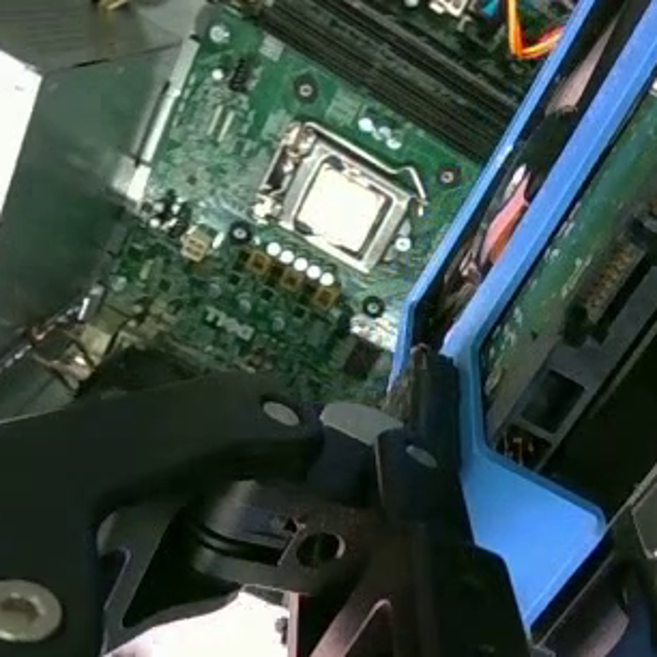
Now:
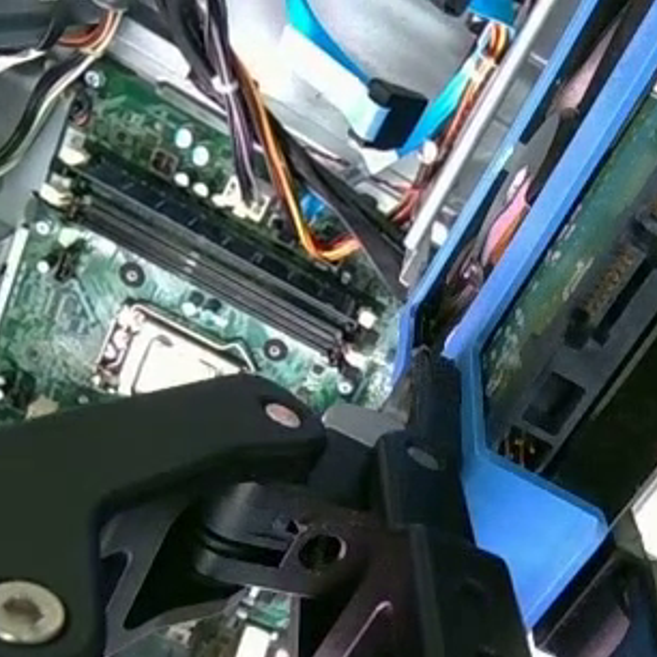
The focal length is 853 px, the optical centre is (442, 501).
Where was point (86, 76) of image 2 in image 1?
out of view
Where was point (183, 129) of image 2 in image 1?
out of view
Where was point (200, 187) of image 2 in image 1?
out of view
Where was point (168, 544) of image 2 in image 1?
on the gripper
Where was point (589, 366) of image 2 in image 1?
moved
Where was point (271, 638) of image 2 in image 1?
hidden
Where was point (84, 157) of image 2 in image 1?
out of view
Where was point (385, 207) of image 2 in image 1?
out of view
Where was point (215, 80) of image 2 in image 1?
out of view
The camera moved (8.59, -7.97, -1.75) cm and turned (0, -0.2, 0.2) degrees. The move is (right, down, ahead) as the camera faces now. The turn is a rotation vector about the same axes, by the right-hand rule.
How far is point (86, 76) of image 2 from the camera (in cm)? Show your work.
Match in image 1: out of view, so can't triangulate
Depth: about 35.5 cm
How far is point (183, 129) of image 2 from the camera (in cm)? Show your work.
Match in image 1: out of view, so can't triangulate
Depth: about 36.1 cm
